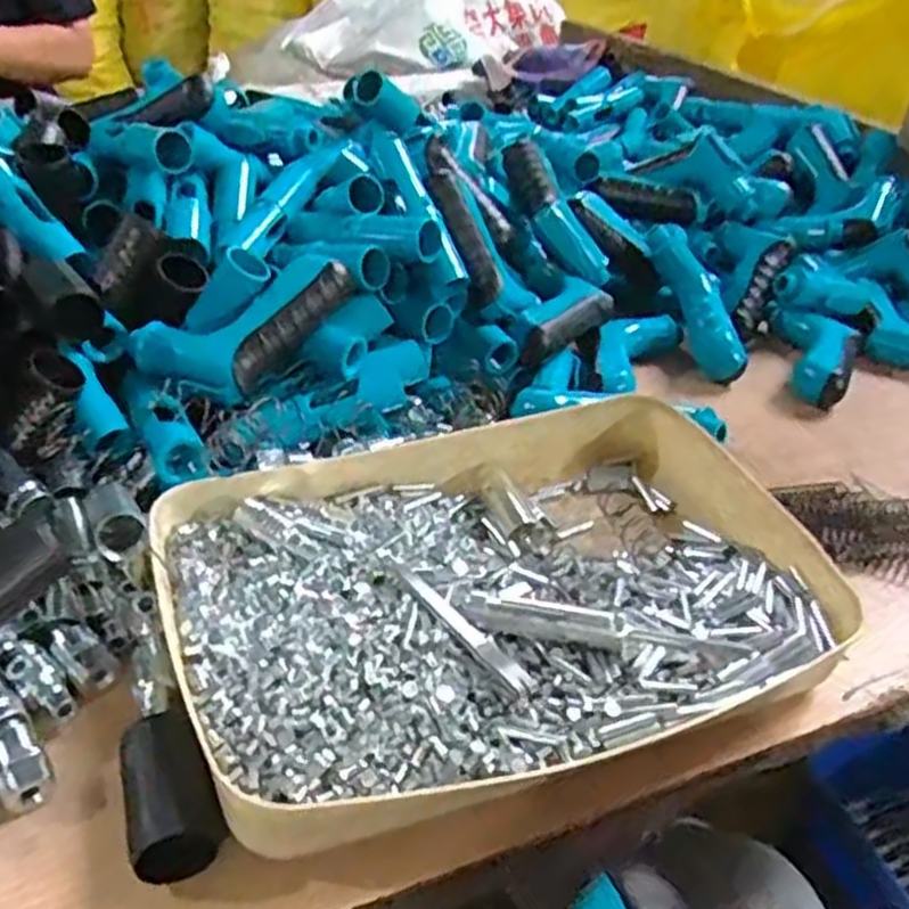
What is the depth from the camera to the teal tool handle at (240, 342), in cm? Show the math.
Edge pixels: (140, 372), (353, 278)
True size across the view ~ 14.5 cm
Size in the image = sqrt((353 - 140)**2 + (372 - 278)**2) = 233 px
Focal length ~ 860 px
Depth = focal length * true size / size in the image = 860 * 14.5 / 233 = 53.5 cm
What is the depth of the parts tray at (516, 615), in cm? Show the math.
Edge pixels: (178, 688), (812, 533)
True size across the view ~ 34.9 cm
Size in the image = sqrt((812 - 178)**2 + (688 - 533)**2) = 653 px
Depth = focal length * true size / size in the image = 860 * 34.9 / 653 = 46.0 cm
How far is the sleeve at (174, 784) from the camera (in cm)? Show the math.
Edge pixels: (141, 717), (193, 876)
True size across the view ~ 7.0 cm
Size in the image = sqrt((193 - 141)**2 + (876 - 717)**2) = 167 px
Depth = focal length * true size / size in the image = 860 * 7.0 / 167 = 36.0 cm
